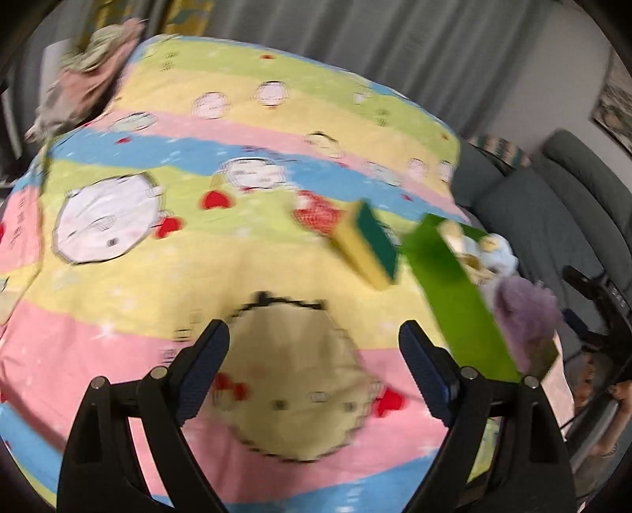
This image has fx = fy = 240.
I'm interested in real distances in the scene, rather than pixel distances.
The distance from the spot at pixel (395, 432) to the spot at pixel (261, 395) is 117 mm.
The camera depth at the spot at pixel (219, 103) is 429 mm.
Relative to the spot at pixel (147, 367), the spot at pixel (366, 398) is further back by 35 mm.
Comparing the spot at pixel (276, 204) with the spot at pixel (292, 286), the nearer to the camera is the spot at pixel (292, 286).
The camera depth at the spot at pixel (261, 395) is 156 mm.
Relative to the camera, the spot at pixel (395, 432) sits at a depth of 159 mm.
